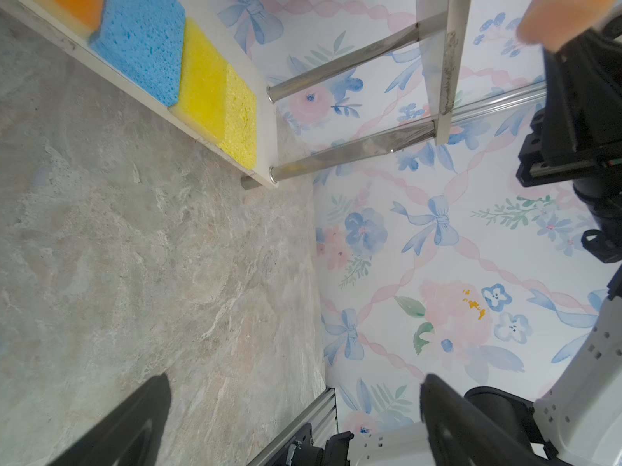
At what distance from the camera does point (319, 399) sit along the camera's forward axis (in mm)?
690

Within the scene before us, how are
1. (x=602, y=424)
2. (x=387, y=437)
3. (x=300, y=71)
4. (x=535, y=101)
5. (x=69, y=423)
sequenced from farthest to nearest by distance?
1. (x=535, y=101)
2. (x=300, y=71)
3. (x=387, y=437)
4. (x=602, y=424)
5. (x=69, y=423)

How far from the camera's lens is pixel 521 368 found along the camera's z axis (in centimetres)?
64.9

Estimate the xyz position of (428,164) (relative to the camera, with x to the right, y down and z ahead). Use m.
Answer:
(0.360, -0.196, 0.838)

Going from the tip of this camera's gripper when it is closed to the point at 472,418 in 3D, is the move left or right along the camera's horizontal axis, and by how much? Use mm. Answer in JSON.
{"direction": "right", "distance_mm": 50}

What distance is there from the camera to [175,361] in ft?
1.016

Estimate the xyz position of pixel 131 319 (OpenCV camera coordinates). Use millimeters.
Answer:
(-195, 88, 269)

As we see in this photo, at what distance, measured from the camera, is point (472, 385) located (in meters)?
0.677

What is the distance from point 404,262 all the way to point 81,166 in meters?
0.767

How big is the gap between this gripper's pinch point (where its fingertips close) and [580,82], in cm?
26.0

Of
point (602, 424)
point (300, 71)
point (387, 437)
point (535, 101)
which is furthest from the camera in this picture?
point (535, 101)

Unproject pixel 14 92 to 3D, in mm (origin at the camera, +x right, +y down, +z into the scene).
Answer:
(-251, -112, 207)

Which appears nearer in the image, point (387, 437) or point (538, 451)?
point (538, 451)

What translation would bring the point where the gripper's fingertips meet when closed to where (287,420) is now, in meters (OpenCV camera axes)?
(-0.043, 0.314, 0.442)

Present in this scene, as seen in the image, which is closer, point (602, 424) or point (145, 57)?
point (145, 57)

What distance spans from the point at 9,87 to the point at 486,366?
3.071 feet

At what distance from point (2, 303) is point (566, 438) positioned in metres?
0.555

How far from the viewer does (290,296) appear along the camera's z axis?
24.50 inches

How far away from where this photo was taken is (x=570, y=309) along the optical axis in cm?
63.9

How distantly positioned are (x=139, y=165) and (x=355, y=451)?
0.525 meters

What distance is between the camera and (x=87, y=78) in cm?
26.3

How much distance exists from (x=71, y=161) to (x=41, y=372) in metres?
0.177

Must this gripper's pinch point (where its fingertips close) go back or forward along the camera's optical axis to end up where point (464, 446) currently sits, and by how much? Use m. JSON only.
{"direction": "back", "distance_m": 0.021}

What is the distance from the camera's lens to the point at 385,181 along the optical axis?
0.881 m

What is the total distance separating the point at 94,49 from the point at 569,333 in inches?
37.18

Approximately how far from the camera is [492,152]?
777 millimetres
